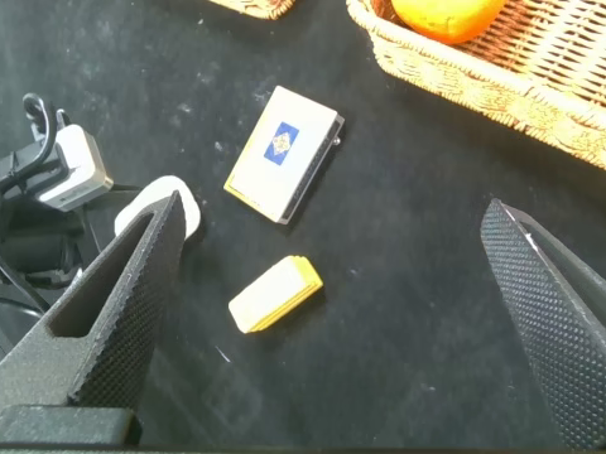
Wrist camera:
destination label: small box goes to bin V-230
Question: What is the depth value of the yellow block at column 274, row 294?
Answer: 30.2 cm

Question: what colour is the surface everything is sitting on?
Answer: the surface is a dark grey, almost black.

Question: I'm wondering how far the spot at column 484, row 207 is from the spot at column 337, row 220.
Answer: 10.6 cm

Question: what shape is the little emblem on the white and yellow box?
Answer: a rectangle with a diamond-like design

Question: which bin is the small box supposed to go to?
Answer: bin V-230

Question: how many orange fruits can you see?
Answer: there's one orange fruit in view.

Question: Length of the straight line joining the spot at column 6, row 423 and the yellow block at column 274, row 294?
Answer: 24.2 cm

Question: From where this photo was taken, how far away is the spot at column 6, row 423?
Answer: 6.2 cm

